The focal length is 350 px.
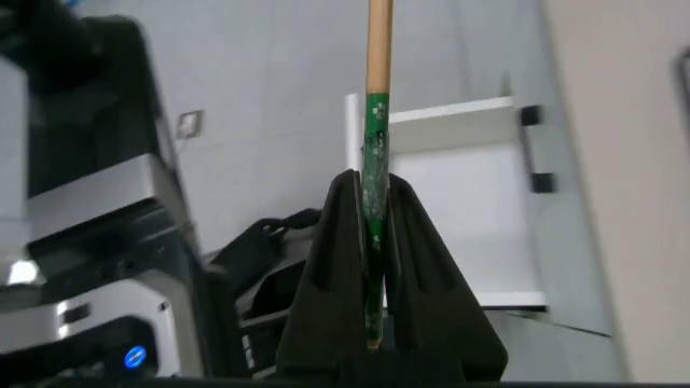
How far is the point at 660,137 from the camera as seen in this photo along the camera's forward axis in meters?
0.260

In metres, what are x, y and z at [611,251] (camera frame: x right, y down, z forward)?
(0.192, 0.043, 0.249)

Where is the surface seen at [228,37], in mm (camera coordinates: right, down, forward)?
(-511, -693, 1579)

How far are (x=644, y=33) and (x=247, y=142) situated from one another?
1269 mm

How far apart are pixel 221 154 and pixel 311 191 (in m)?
0.445

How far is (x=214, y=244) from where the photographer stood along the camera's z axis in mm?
1314

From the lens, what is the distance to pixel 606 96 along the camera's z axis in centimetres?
27.8

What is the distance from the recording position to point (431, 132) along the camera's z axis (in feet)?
2.117

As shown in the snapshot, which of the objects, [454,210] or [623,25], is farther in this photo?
[454,210]

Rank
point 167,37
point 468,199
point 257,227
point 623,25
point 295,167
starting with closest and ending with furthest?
point 623,25 → point 468,199 → point 257,227 → point 295,167 → point 167,37

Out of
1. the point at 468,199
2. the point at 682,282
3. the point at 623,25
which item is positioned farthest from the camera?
the point at 468,199

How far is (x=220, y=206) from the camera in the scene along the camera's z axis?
4.445 ft

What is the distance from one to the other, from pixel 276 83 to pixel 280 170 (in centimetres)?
37.5

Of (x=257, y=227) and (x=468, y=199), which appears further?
(x=257, y=227)

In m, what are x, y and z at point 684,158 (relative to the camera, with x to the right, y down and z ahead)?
(0.245, -0.023, 0.252)

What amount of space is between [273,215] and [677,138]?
1126 millimetres

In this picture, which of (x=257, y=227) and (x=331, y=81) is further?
(x=331, y=81)

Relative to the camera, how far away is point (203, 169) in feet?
4.702

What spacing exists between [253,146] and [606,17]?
1220 millimetres

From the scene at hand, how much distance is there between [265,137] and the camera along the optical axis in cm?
136.6

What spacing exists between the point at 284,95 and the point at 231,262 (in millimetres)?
704

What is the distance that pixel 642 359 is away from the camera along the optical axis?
0.751ft

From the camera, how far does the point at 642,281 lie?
24.0 centimetres
